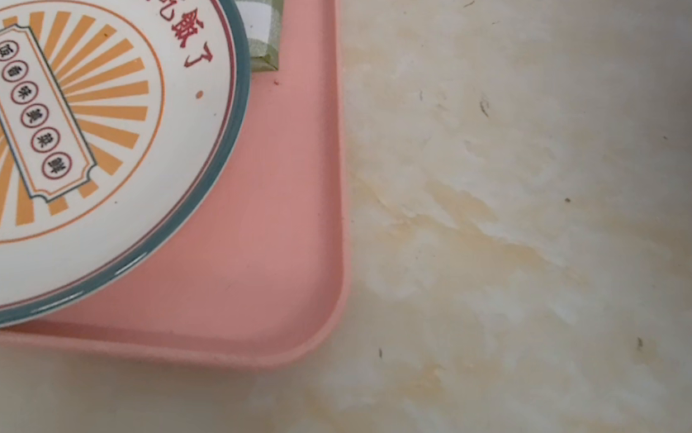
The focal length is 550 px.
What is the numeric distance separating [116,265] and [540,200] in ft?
0.552

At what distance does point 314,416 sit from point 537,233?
0.364 ft

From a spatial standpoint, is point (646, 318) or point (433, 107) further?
point (433, 107)

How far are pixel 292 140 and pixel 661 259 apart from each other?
141 mm

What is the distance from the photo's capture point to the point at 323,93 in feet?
0.845

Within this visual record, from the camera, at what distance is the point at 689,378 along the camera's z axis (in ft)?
0.722

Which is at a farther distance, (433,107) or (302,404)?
(433,107)

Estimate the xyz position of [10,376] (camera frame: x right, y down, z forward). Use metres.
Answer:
(-0.112, 0.052, 0.172)

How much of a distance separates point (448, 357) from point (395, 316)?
0.79 inches

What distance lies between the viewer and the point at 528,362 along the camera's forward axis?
0.696ft

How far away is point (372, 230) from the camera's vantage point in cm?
22.8

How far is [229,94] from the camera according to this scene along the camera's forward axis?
8.33 inches

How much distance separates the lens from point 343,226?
0.212 m

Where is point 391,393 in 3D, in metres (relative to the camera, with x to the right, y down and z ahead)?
(0.011, 0.052, 0.197)

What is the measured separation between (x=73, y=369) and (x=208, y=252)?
0.200ft

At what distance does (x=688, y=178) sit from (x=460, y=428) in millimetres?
146

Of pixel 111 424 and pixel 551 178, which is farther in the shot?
pixel 551 178

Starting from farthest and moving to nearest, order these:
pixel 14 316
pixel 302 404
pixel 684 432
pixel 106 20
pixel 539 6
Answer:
pixel 539 6 → pixel 106 20 → pixel 684 432 → pixel 302 404 → pixel 14 316

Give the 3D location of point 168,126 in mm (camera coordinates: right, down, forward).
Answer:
(-72, -33, 214)

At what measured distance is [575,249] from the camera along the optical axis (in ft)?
0.787

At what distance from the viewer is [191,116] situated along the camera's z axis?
21.4cm

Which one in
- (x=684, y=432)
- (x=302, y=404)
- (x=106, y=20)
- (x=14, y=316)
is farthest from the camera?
(x=106, y=20)

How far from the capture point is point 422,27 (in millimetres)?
298
